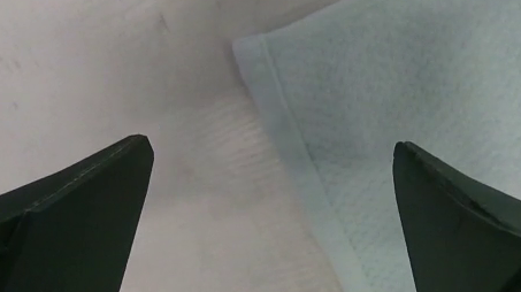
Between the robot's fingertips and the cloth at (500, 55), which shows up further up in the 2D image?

The cloth at (500, 55).

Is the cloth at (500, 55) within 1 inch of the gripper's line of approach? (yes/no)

No.

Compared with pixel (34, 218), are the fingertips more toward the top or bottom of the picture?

Top.

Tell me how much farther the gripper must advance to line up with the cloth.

1.3 inches.

